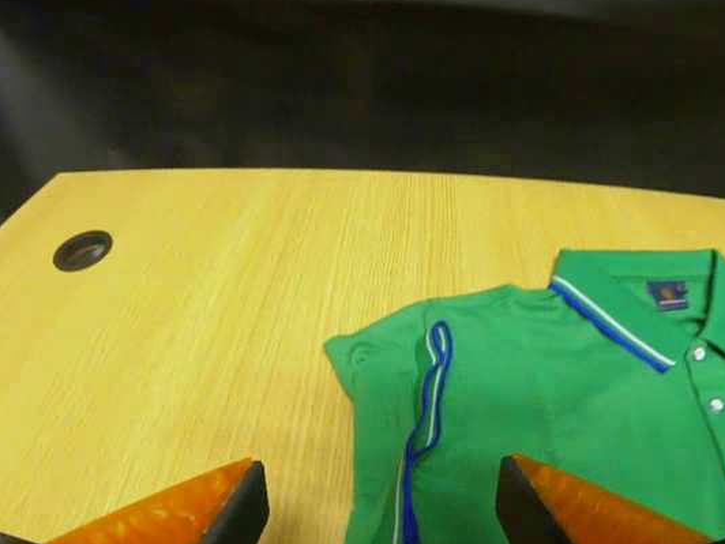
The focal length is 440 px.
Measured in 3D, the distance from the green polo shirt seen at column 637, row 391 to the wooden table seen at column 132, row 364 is 11.2 inches.
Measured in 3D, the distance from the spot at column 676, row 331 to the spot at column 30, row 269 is 18.8 inches.
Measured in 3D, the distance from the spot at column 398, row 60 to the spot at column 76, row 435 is 14.8 inches.
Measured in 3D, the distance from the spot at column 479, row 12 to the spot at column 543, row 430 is 12.8 inches.
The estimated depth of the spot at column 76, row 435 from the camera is 7.4 inches.
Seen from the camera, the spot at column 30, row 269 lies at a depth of 11.2 inches.
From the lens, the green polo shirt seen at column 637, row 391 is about 7.6 inches away.
